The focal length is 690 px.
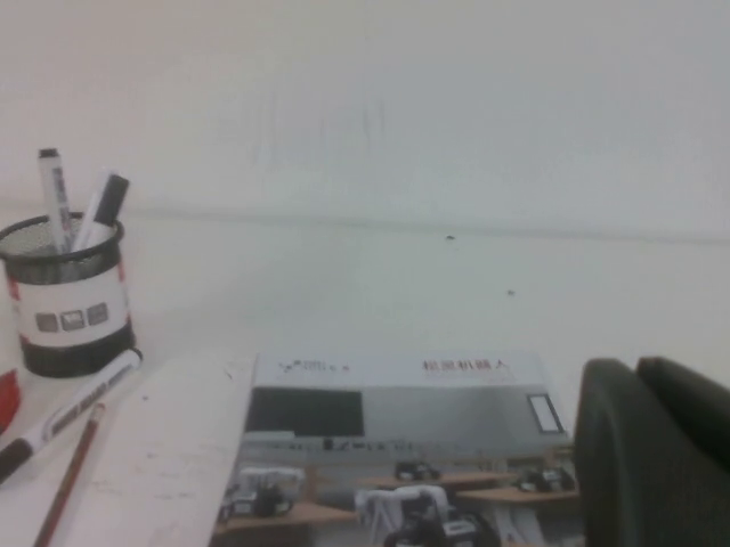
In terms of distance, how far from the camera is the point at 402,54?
28.27 inches

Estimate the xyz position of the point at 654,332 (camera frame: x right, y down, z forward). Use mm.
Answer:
(251, 43, 584)

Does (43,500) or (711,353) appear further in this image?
(711,353)

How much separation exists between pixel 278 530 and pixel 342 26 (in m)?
0.52

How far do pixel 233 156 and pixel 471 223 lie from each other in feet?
0.94

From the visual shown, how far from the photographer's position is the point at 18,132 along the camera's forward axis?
2.677ft

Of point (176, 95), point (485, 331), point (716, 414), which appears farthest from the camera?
point (176, 95)

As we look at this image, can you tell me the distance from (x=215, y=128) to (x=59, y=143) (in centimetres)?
19.1

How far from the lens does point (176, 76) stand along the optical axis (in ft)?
2.48

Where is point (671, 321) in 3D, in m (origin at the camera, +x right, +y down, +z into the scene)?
(0.272, 0.035, 0.601)

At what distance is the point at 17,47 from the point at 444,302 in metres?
0.54

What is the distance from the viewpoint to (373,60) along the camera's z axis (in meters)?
0.72

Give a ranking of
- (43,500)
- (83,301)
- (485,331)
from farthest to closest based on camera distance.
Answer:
(485,331)
(83,301)
(43,500)

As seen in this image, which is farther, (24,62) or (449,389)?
(24,62)

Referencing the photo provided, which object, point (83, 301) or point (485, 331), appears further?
point (485, 331)

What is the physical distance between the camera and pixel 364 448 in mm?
447

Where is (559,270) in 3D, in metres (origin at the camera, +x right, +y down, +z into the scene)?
(0.206, -0.011, 0.699)

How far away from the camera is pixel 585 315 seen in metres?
0.61

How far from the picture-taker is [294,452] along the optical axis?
44.2 cm

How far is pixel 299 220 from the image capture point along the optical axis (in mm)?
822

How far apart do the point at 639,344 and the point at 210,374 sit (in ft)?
1.13

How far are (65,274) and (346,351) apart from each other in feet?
0.71

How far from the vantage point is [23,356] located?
1.764 feet
